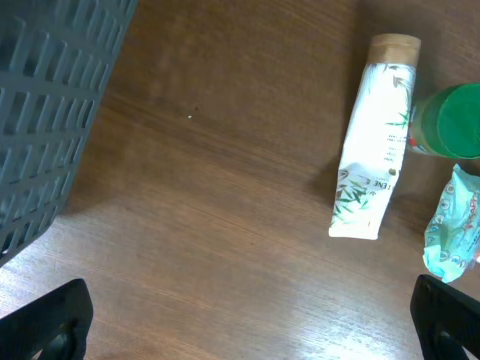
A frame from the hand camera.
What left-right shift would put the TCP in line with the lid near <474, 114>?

right: 192 mm

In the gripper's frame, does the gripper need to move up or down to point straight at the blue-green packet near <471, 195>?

down

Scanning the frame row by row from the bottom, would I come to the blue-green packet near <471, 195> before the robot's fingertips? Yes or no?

no

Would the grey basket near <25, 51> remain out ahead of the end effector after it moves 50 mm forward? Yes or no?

yes

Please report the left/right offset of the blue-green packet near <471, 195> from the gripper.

right: 227 mm

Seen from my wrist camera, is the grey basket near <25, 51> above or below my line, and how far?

up: 59 mm

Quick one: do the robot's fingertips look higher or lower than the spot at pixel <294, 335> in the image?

higher

